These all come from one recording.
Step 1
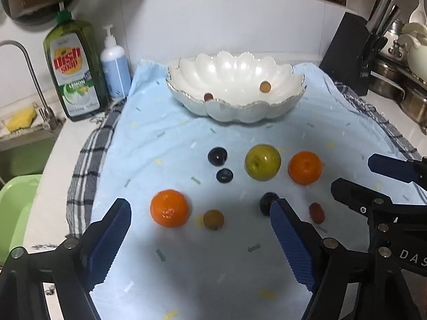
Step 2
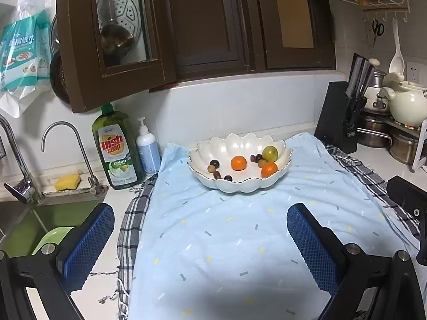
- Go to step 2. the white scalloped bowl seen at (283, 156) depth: 54.9cm
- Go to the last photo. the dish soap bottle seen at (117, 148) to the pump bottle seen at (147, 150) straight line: 9.4cm
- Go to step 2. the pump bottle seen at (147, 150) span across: 6.1cm
